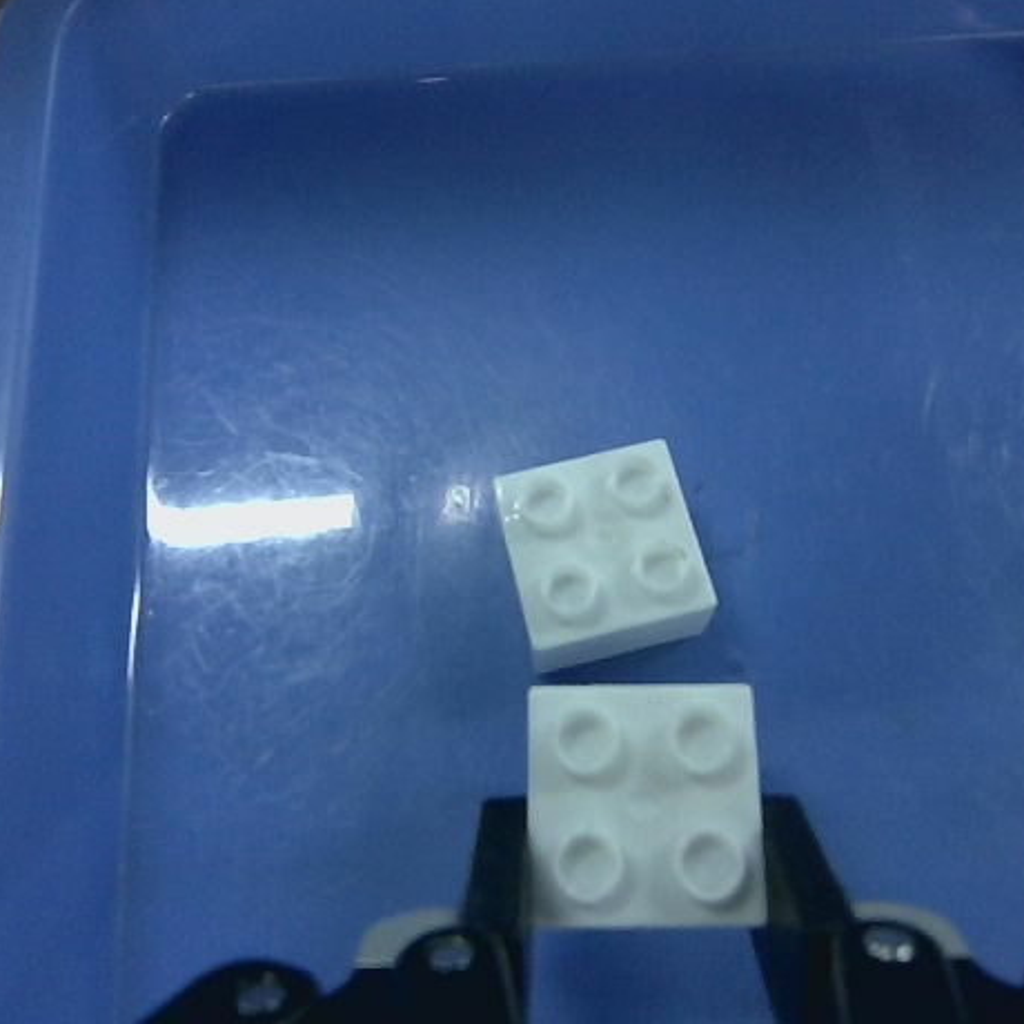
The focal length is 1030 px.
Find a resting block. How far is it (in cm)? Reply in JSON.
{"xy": [608, 553], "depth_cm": 17.9}
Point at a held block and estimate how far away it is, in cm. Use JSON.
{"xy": [646, 806], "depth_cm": 14.6}
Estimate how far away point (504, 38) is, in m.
0.240
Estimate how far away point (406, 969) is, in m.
0.110
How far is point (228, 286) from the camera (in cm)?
22.1
